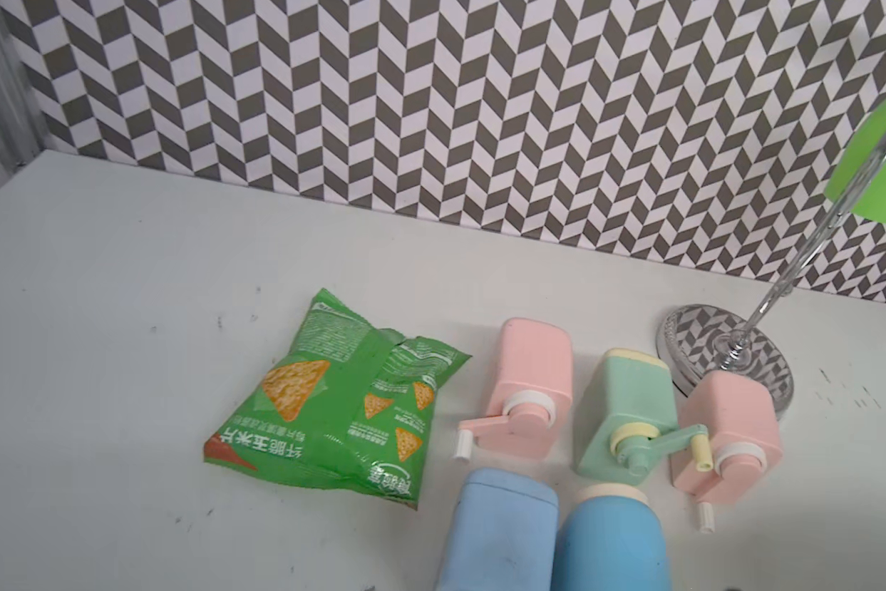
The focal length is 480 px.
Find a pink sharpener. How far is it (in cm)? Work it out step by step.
Position in the image: (533, 381)
Edge pixels: (499, 452), (554, 326)
Span in the image = sqrt((554 - 499)**2 + (452 - 326)**2) = 137 px
Actual span ~ 9.7 cm
Depth = focal length * actual span / span in the image = 480 * 9.7 / 137 = 34.0 cm
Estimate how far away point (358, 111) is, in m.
0.491
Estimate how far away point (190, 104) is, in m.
0.473
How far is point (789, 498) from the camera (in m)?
0.415
